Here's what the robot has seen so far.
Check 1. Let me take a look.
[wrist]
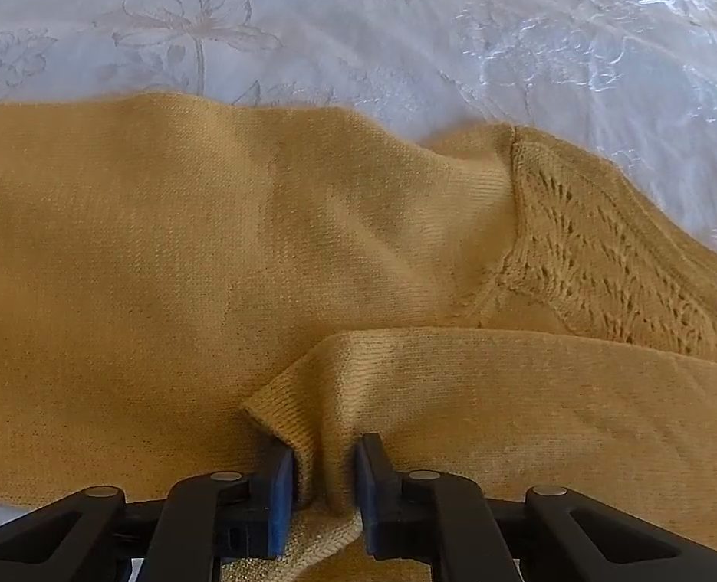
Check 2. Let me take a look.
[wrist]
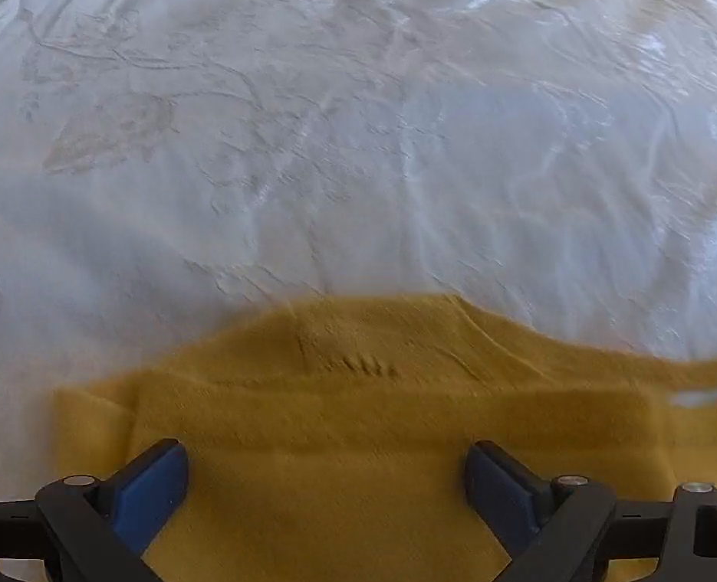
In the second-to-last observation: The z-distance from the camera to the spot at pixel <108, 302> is 6 inches.
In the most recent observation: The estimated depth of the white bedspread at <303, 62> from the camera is 10 inches.
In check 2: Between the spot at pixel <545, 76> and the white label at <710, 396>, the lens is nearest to the white label at <710, 396>.
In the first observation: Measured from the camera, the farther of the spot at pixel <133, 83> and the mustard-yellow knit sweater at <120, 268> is the spot at pixel <133, 83>.
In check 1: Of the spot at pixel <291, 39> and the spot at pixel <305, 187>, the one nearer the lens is the spot at pixel <305, 187>.
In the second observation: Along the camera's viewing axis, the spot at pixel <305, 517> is 5 inches out.
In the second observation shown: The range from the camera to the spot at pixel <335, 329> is 7 inches.
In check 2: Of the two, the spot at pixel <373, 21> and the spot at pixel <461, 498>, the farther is the spot at pixel <373, 21>.
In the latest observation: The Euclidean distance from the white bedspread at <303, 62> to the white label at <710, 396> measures 9 inches.
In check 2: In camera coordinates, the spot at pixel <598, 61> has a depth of 11 inches.
